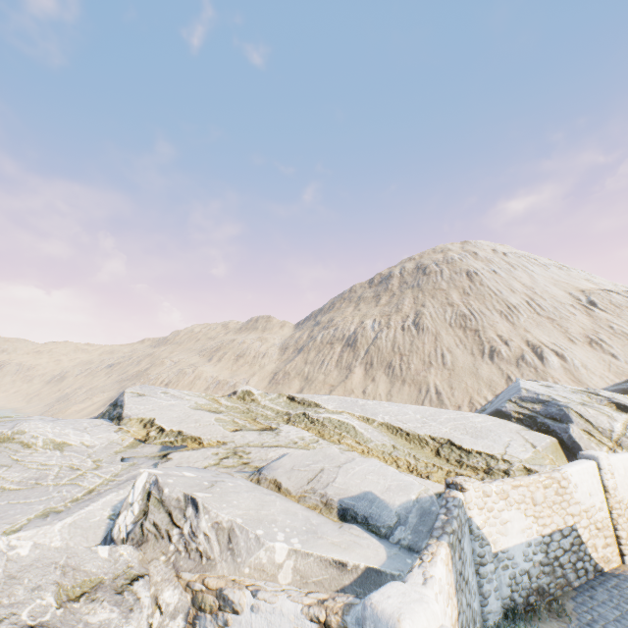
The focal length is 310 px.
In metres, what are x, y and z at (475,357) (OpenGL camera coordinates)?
(25.25, -6.83, -49.12)

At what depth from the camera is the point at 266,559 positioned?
204 inches

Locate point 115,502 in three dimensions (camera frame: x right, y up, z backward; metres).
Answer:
(-4.91, -4.67, -7.76)

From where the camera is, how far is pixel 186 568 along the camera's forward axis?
5148 millimetres

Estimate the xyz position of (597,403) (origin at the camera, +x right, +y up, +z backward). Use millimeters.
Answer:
(16383, -5196, -18172)

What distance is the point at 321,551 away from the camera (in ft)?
17.9

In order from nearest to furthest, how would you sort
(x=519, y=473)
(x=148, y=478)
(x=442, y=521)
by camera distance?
(x=148, y=478) < (x=442, y=521) < (x=519, y=473)

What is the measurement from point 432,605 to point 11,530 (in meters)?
7.76

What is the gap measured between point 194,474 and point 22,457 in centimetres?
668

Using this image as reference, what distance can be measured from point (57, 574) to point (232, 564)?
2386 millimetres

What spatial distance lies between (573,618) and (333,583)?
7195 mm

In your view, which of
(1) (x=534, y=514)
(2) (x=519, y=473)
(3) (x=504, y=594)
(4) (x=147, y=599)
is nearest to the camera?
(4) (x=147, y=599)

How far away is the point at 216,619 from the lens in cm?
461

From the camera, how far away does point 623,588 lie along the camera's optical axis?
8844 mm

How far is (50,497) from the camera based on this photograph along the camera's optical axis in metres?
7.70

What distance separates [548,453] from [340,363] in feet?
154

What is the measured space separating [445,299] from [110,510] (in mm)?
67608

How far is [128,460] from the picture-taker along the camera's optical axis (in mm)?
10047

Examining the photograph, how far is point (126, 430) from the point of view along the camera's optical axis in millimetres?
12148

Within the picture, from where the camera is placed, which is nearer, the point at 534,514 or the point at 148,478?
the point at 148,478

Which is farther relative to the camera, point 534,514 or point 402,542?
point 534,514

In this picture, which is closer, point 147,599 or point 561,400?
point 147,599

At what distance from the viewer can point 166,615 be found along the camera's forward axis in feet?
15.7
